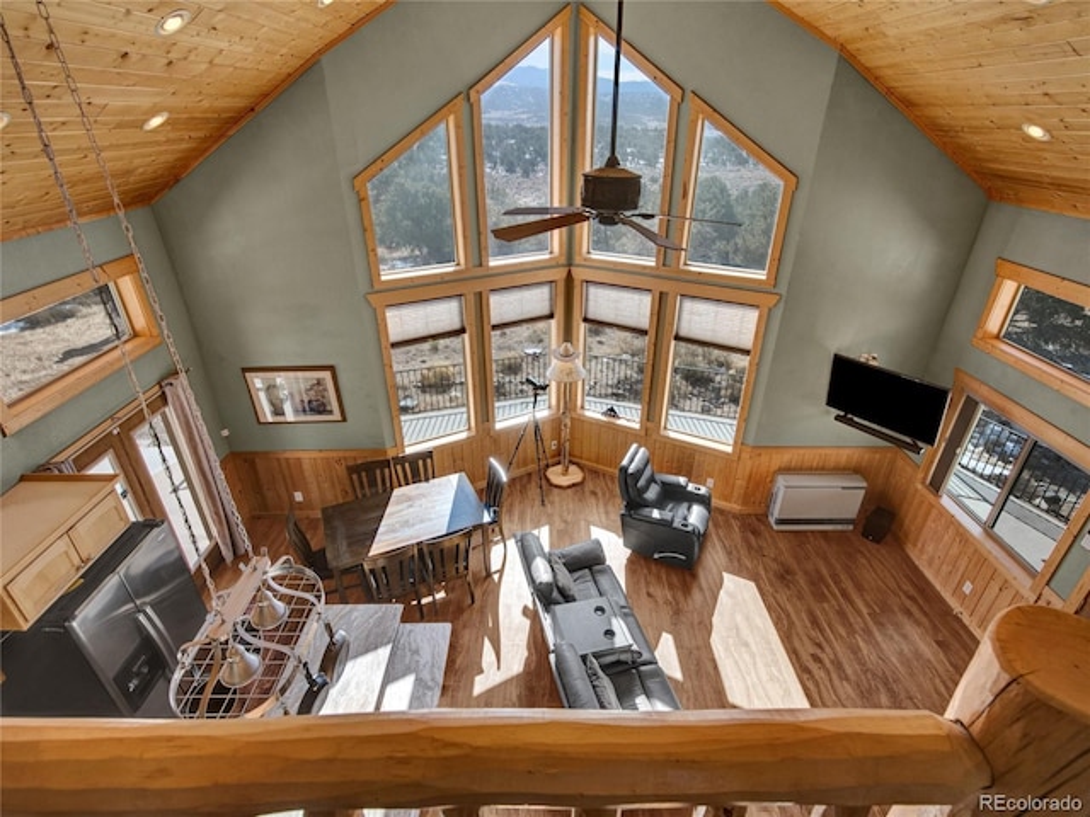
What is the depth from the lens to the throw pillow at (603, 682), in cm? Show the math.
Opposite edges: (590, 654), (612, 710)
True size across the view ≈ 40.7 cm
Apparent size = √((612 - 590)² + (710 - 654)²) = 60 px
Focal length ≈ 550 px
Depth = focal length · true size / apparent size = 550 · 40.7 / 60 = 373.1 cm
